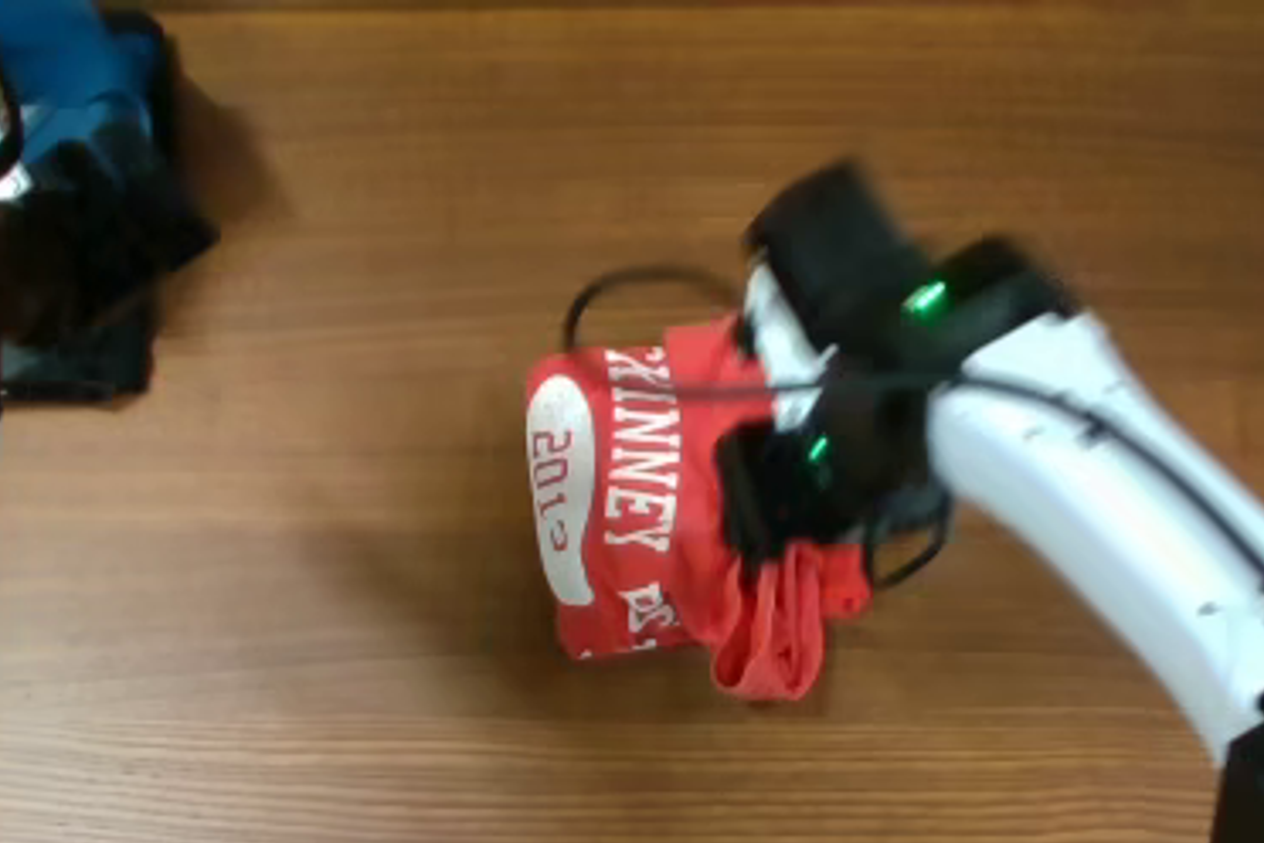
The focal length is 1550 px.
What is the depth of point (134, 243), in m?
0.663
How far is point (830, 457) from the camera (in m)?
0.709
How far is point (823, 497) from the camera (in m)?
0.736
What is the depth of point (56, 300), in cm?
62.6
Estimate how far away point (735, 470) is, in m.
0.760
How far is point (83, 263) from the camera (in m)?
0.653
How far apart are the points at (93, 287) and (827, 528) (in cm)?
34.5
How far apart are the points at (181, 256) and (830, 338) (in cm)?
28.9
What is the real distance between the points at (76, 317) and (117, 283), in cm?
2.3
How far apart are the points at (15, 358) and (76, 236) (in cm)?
6.3
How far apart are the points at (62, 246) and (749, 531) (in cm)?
32.9
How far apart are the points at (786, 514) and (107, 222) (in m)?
0.326
